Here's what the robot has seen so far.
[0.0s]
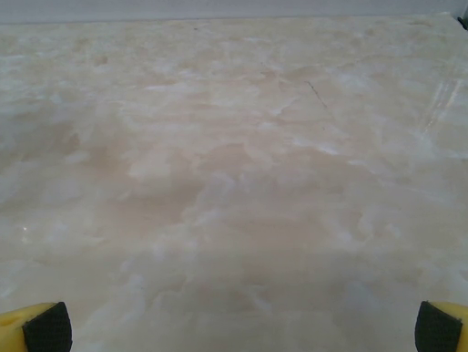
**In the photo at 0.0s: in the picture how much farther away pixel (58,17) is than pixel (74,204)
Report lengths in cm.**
~19.1 centimetres

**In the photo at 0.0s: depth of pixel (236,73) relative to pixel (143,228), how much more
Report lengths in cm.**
~11.2 centimetres

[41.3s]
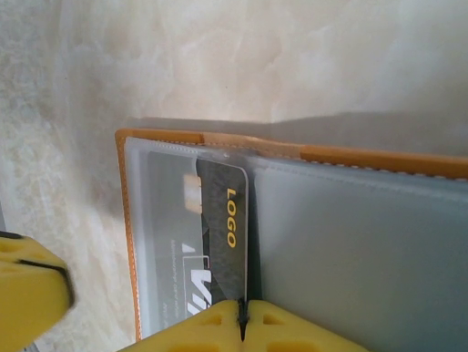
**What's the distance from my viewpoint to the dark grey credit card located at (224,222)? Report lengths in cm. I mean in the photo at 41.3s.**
~9.6 centimetres

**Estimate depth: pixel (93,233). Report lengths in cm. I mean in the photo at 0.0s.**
~20.8 centimetres

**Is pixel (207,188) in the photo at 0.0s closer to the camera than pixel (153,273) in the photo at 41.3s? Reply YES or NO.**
NO

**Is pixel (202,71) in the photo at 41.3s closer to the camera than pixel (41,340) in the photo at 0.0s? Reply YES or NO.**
NO

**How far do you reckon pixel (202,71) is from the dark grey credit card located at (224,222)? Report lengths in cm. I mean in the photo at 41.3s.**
~4.7 centimetres

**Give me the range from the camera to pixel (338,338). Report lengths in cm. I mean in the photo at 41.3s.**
~6.9 centimetres

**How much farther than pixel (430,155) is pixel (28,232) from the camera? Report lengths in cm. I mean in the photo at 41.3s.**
~30.5 centimetres

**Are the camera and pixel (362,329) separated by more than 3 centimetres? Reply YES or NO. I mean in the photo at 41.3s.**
YES

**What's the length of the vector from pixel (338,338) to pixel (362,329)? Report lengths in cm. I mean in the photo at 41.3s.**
~0.6 centimetres

